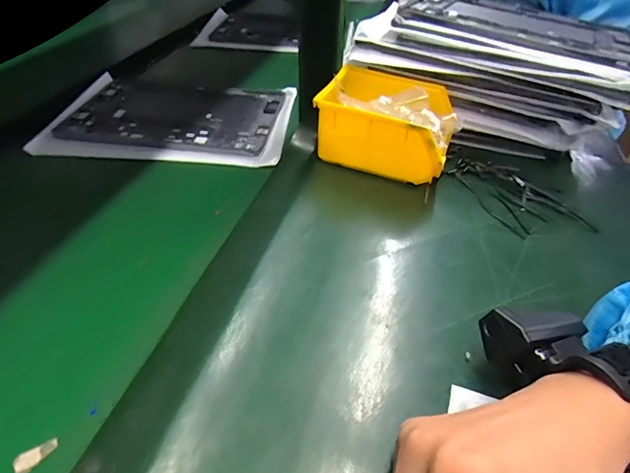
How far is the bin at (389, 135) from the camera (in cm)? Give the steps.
Opposite edges: (318, 117), (446, 147)
True size ≈ 14.5 cm
Size in pixels = sqrt((446 - 318)^2 + (147 - 117)^2) = 131 px
Focal length ≈ 420 px
Distance = focal length * true size / size in pixels = 420 * 14.5 / 131 = 46.5 cm
